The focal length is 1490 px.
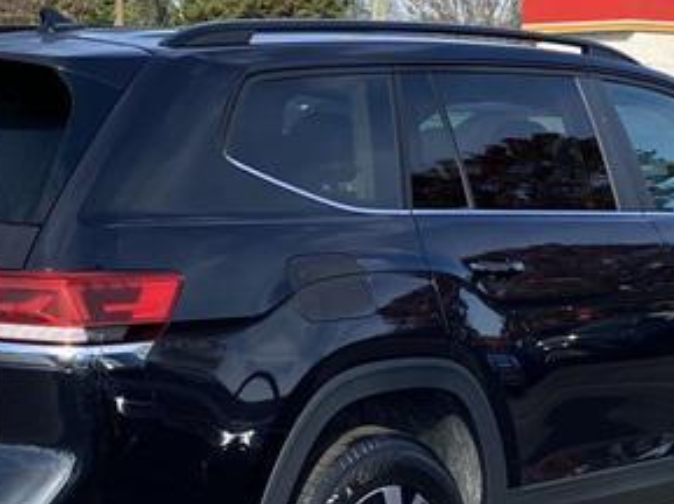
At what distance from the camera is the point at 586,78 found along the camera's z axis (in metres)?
4.87

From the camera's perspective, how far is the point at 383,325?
3812 mm

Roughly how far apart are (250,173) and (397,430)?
0.83m

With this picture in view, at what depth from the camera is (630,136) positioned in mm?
4938

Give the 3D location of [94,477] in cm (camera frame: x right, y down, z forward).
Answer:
(-54, 50, 330)

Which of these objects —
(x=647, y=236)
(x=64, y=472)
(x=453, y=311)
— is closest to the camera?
(x=64, y=472)

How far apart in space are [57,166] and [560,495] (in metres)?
1.86

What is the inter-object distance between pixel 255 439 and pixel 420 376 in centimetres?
58

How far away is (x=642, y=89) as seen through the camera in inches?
201

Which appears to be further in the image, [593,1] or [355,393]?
[593,1]

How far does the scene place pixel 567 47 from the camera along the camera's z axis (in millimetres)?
4979

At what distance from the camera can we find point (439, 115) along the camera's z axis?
14.3ft

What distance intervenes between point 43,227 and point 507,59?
1.84 metres

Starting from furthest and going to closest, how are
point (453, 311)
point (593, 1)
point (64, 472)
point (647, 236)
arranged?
point (593, 1), point (647, 236), point (453, 311), point (64, 472)

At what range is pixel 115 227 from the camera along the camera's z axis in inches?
134

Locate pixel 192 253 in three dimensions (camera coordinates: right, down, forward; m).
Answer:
(-0.34, 0.00, 3.47)

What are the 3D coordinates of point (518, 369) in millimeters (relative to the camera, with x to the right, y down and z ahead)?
(515, 333, 4213)

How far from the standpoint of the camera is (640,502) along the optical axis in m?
4.71

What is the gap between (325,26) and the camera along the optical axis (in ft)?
14.3

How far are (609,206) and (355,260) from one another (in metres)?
1.21

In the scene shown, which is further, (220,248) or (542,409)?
(542,409)

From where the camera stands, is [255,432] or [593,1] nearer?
[255,432]

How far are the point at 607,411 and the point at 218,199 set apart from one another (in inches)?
61.7
